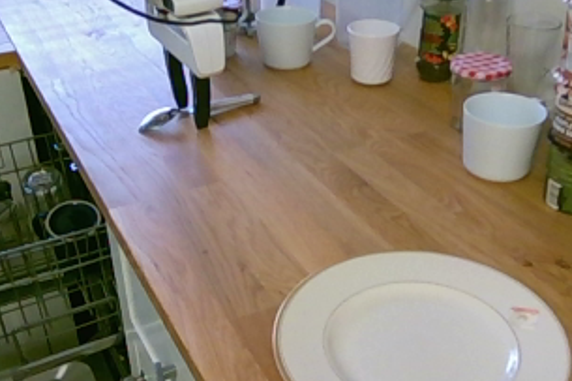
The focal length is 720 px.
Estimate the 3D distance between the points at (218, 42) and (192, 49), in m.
0.035
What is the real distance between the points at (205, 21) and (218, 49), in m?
0.038
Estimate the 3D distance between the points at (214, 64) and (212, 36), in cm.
3.5
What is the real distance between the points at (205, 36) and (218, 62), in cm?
3.8
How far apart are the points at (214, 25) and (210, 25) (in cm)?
0.5
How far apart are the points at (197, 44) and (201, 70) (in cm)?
3.3
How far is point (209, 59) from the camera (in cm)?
90.0
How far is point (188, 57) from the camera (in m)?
0.921
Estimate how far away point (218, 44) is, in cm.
89.8
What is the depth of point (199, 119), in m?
0.992
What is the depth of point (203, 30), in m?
0.884
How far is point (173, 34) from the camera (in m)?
0.951
